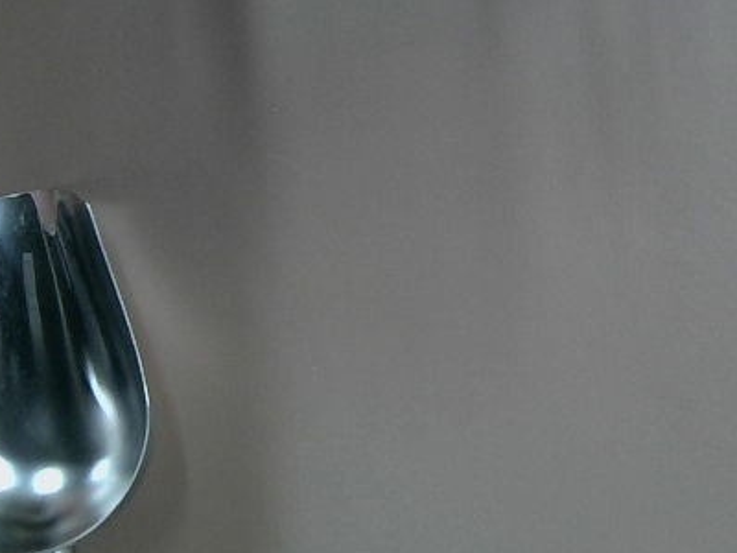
Tell me the distance between the point at (433, 19) and the brown table located at (592, 281). Answer: About 0.136m
From the point at (629, 305), how far is the point at (360, 94)? Answer: About 0.151m
Estimate the distance from the camera to the brown table located at (592, 281). Answer: About 0.372m
Work out how far the point at (614, 126) is from the camera's viewpoint. Answer: About 0.370m
